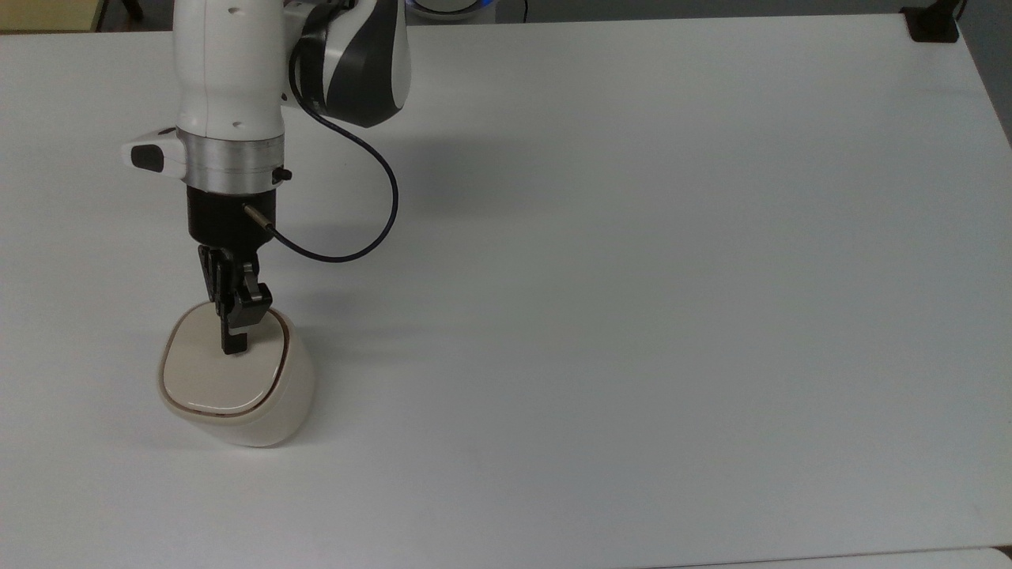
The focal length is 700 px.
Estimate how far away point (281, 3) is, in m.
0.567
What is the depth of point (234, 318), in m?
0.650
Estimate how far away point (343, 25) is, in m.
0.619
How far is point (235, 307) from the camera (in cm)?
64.3
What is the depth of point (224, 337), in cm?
69.0
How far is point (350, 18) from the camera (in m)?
0.622
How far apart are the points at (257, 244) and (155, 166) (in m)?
0.104
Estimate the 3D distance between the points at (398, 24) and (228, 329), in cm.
33.2
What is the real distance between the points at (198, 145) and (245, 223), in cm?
7.6
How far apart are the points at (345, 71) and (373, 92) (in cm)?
2.9
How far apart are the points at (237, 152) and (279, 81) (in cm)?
6.9
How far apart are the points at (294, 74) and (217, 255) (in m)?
0.183
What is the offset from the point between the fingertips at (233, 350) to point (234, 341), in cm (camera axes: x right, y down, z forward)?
0.9, -1.1, -2.0
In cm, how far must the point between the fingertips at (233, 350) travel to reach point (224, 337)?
2.5
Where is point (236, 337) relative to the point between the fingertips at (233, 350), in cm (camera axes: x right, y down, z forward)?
1.1, -1.5, -2.0
